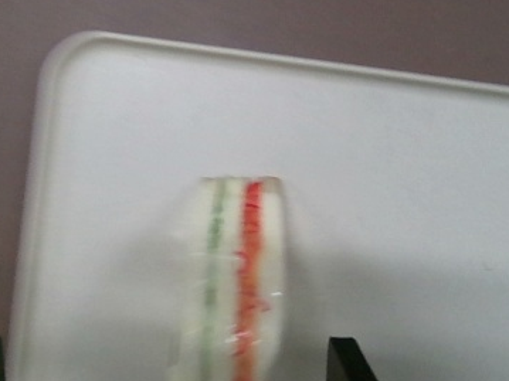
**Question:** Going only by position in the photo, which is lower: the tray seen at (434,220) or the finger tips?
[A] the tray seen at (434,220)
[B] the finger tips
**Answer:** B

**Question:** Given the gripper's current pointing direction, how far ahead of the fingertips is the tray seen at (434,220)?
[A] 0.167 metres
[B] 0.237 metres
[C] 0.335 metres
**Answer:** A

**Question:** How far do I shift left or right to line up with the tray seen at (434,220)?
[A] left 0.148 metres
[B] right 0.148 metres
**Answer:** B

